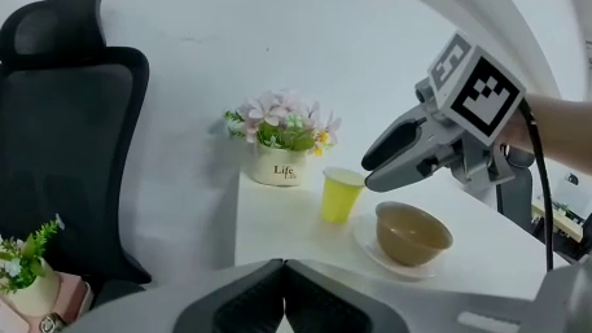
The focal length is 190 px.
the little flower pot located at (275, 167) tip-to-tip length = 11.4 cm
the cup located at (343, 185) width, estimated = 5.5 cm
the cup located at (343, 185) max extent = 9.1 cm
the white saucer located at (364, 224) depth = 30.4 cm
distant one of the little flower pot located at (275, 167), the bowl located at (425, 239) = the little flower pot
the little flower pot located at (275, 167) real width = 7.2 cm
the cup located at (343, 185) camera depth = 28.5 cm
